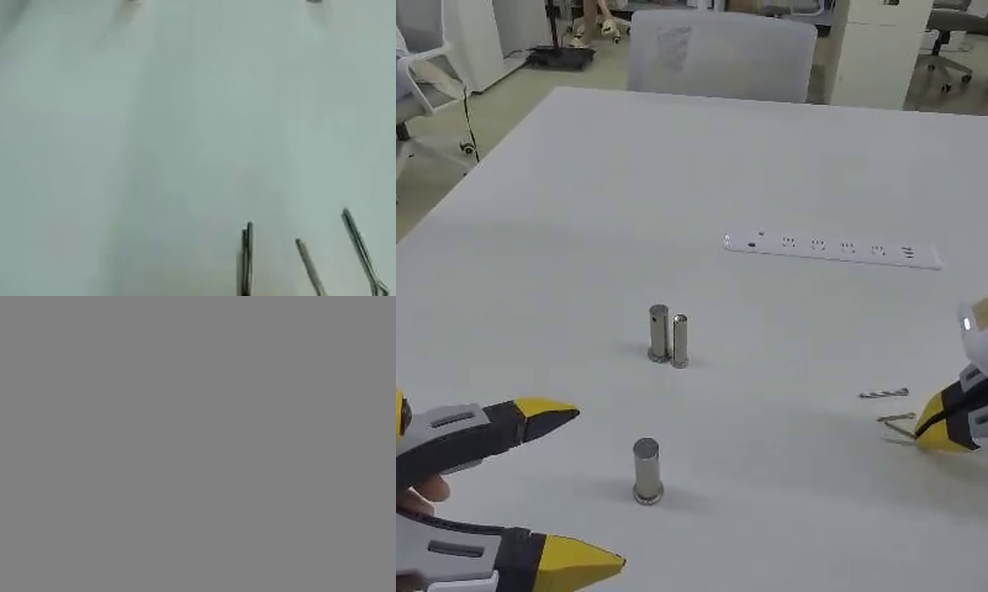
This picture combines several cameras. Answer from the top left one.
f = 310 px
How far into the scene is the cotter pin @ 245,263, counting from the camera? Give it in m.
0.135 m.
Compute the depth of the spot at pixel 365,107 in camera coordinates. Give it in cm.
17.8 cm.
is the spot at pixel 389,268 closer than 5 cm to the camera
No.
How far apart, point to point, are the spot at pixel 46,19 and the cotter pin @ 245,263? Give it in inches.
9.7 in.
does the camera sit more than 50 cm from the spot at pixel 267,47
No.
